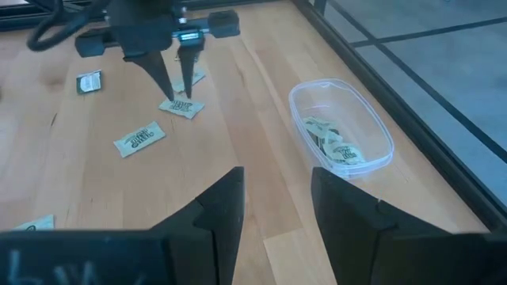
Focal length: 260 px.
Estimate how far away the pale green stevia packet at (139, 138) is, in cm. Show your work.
Actual span ≈ 5.9 cm
Opposite edges: (119, 149), (160, 128)
Span in the image = √((160 - 119)² + (149 - 128)²) = 46 px
Depth = focal length · actual span / span in the image = 260 · 5.9 / 46 = 33.3 cm
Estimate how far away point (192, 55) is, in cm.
30.5
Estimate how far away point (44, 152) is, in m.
0.33
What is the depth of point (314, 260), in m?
0.25
